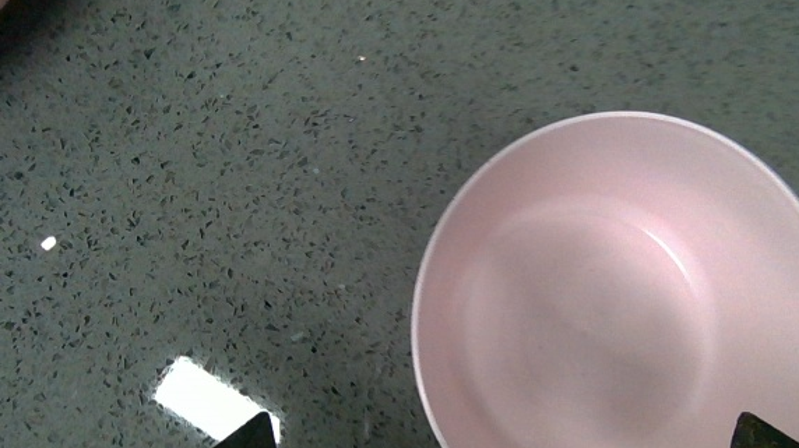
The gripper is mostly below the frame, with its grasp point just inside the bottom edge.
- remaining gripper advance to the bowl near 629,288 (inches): 3.6
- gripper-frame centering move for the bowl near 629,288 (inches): right by 2.1 / down by 0.9
